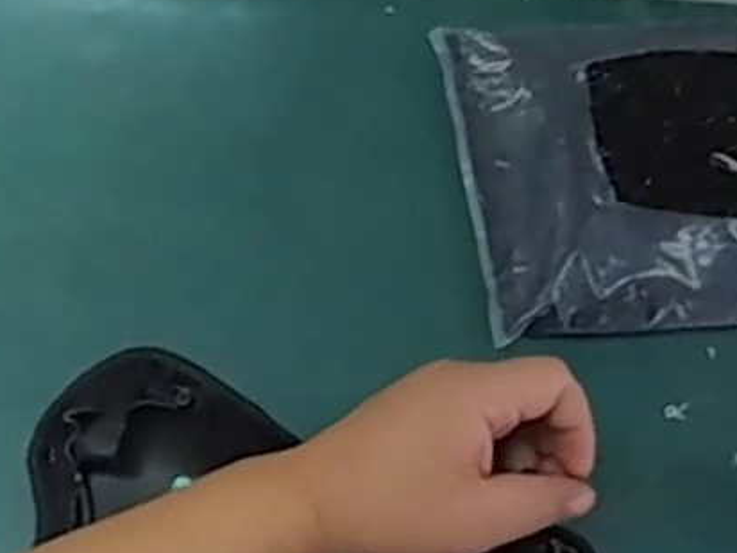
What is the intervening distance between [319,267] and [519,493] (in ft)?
0.656

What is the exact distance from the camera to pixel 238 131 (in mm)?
677

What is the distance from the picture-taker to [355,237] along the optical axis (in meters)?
0.649

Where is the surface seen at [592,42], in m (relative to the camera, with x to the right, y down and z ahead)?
(0.139, -0.145, 0.696)

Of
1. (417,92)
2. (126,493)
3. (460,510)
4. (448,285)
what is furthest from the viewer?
(417,92)

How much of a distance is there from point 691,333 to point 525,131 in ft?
0.483

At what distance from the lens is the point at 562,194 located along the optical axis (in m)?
0.642

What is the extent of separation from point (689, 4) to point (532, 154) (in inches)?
7.92

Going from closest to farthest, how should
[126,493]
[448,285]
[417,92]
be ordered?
[126,493] → [448,285] → [417,92]

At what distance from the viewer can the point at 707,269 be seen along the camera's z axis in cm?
61.4

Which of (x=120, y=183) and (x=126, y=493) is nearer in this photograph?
(x=126, y=493)

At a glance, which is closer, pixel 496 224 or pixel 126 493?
pixel 126 493

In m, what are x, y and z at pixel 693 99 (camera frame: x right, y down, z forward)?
(0.191, -0.105, 0.667)

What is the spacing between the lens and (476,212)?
651 mm

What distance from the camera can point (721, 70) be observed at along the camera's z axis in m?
0.679

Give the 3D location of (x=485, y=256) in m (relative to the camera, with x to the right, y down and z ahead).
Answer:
(0.065, -0.012, 0.638)

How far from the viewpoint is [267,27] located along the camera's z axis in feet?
2.383

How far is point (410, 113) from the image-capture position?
68.9 cm

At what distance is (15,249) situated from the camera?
61.4cm

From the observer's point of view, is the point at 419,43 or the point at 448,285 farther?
the point at 419,43

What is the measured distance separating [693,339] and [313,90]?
0.874 ft

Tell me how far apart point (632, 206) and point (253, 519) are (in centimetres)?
29.6

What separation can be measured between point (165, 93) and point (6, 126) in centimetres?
9.8
